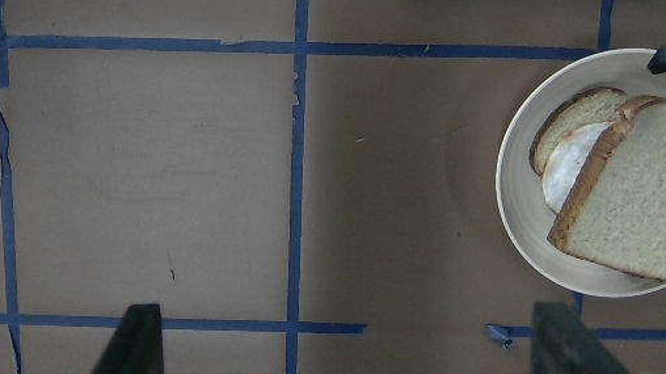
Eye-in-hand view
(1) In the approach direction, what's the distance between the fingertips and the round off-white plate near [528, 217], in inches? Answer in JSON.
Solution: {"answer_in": 12.8}
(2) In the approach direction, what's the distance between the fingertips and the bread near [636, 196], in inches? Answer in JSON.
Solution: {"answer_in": 11.5}
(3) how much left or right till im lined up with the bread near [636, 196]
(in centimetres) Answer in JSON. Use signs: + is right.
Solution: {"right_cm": 24.1}
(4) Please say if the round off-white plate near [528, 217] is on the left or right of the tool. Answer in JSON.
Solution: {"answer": "right"}
